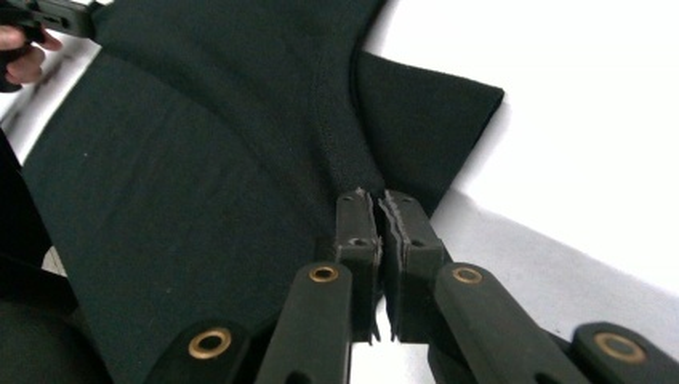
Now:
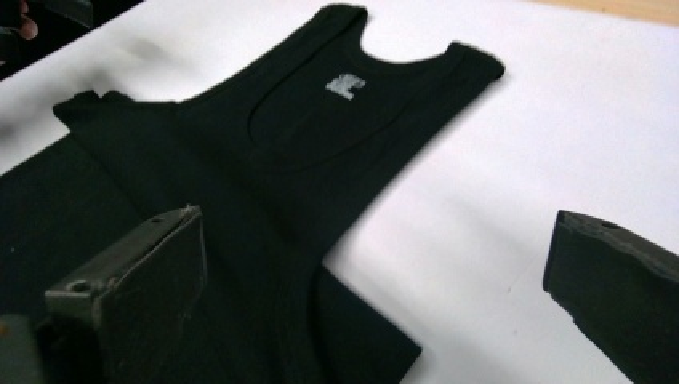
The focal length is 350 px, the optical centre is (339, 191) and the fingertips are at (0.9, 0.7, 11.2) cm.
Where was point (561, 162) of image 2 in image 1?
out of view
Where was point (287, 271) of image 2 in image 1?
[321, 66]
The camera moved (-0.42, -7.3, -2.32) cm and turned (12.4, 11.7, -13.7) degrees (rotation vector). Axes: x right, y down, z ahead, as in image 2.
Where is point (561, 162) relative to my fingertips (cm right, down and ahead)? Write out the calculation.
In image 1: out of view, so can't triangulate
Depth ≈ 20.6 cm
Right of the camera ≈ 13.2 cm
Down from the camera ≈ -1.8 cm
Offset = (right, down, depth) − fingertips = (13.2, -1.8, 20.6) − (0.9, 0.7, 11.2) = (12.3, -2.5, 9.4) cm
Is that point where the fingertips would close? no
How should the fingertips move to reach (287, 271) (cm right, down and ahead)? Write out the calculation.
In image 1: (321, 66)
Lens distortion: small
With the camera's turn undone = (321, 66) rotated by (-12.4, -11.7, 13.7) degrees = (272, 135)
Shift in y = 135 − 271 = -136 px
Pixels from centre = 135 − 191 = -56 px
Depth = (focal length × move down − pixels from centre × move ahead) ÷ shift = (350 × (-7.3) − (-56) × (-2.32)) ÷ (-136) = (-2555 − 129.92) ÷ (-136) = -2684.92 ÷ (-136) = 19.7 cm
Right of the camera = (x − centre x) × depth ÷ focal length = (287 − 339) × 19.7 ÷ 350 = -2.9 cm
Down from the camera = (y − centre y) × depth ÷ focal length = (271 − 191) × 19.7 ÷ 350 = 4.5 cm
Offset = (right, down, depth) − fingertips = (-2.9, 4.5, 19.7) − (0.9, 0.7, 11.2) = (-3.8, 3.8, 8.5) cm
Is that point where the fingertips would close? no
